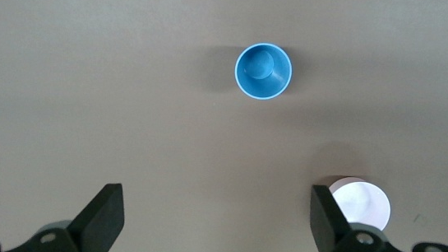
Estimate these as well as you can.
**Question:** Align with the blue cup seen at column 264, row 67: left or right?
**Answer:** right

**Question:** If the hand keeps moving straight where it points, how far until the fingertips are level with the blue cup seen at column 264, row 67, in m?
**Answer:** 0.405

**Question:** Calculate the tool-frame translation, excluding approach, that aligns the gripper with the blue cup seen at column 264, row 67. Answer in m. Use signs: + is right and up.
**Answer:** [0.058, 0.054]

